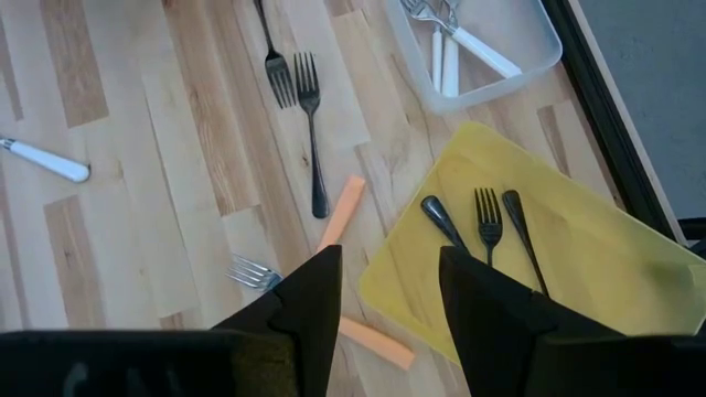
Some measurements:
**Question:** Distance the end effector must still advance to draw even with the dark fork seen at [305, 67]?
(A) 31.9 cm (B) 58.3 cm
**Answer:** (A)

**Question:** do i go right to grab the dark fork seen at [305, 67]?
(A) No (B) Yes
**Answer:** (A)

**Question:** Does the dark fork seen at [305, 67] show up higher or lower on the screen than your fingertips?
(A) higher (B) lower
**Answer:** (A)

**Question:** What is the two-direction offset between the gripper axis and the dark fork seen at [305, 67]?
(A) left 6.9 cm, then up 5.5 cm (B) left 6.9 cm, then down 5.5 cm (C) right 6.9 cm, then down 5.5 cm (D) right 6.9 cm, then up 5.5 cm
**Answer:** (A)

